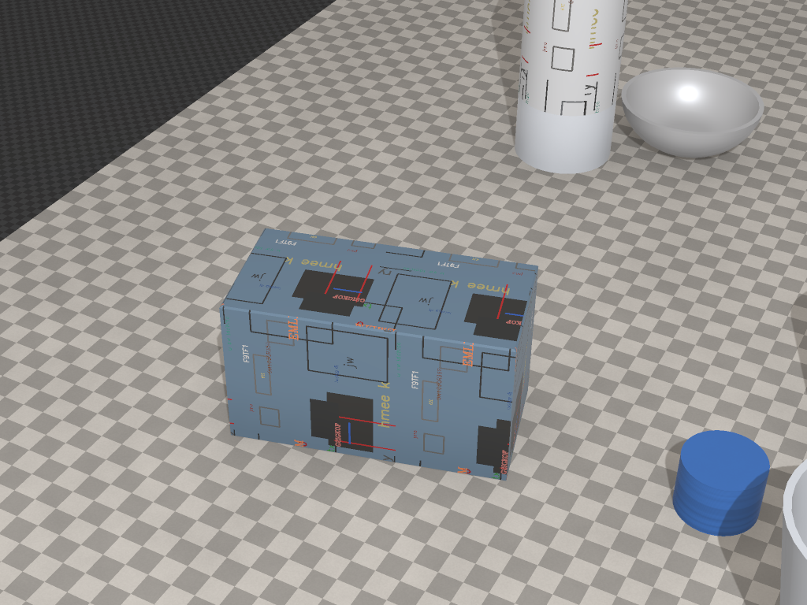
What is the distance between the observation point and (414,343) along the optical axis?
22.26 inches

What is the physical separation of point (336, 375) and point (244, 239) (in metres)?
0.192

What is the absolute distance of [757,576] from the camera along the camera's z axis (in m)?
0.557

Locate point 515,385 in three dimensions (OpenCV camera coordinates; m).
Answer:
(0.048, 0.036, 0.573)

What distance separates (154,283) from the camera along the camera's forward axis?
0.720m

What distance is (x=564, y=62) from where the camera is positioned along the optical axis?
0.772m

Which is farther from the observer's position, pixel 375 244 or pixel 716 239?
pixel 716 239

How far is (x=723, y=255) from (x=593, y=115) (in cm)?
11.8

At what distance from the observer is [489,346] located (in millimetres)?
558

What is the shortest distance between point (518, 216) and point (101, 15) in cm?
183.3

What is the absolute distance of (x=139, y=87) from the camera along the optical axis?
7.260ft

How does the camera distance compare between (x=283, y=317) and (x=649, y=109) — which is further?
(x=649, y=109)

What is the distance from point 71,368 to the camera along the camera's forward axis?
0.662 meters

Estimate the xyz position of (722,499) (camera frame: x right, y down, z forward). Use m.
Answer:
(0.135, 0.083, 0.562)

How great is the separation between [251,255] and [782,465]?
26.2cm

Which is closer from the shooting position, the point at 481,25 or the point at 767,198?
the point at 767,198

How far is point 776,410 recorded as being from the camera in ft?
2.104
